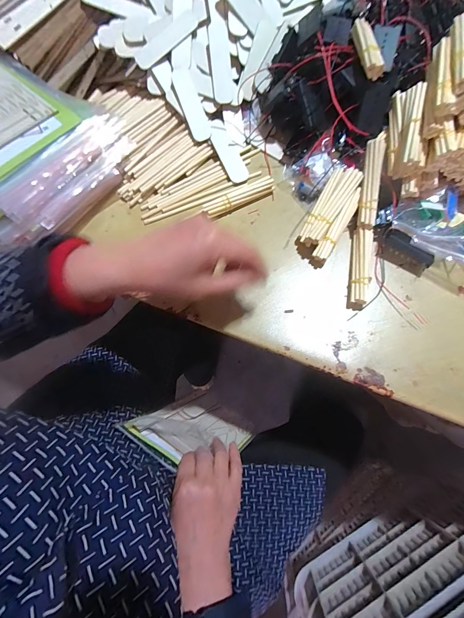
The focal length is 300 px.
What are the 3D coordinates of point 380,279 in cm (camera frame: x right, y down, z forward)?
(18.2, -3.8, 35.9)

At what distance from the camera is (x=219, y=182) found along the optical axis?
41.9 cm

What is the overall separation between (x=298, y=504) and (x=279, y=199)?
0.439m

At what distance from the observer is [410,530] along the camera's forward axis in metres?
0.547

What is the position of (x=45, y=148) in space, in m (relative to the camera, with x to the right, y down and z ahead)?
(-0.215, -0.189, 0.352)

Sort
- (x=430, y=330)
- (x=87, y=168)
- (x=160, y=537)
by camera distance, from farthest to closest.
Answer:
(x=87, y=168) > (x=430, y=330) > (x=160, y=537)

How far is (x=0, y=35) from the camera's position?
15.44 inches

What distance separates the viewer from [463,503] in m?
0.540

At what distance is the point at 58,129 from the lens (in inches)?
13.98

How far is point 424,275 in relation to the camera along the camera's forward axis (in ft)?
1.166

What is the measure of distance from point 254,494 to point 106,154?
514 mm

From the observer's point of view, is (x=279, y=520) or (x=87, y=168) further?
(x=279, y=520)

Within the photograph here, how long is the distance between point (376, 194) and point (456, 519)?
55.3 centimetres

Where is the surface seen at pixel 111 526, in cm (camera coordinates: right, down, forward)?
(-8.1, 14.8, 23.1)

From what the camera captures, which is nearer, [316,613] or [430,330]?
[430,330]

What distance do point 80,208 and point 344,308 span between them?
1.162 ft

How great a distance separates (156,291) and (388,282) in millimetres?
270

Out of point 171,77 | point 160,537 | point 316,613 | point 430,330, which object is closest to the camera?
point 160,537

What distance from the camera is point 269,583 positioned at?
453mm

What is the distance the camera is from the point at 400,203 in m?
0.345

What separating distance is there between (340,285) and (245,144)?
25.1 centimetres

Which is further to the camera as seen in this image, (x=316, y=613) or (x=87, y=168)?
(x=316, y=613)

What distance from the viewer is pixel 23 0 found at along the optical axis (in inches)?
15.38
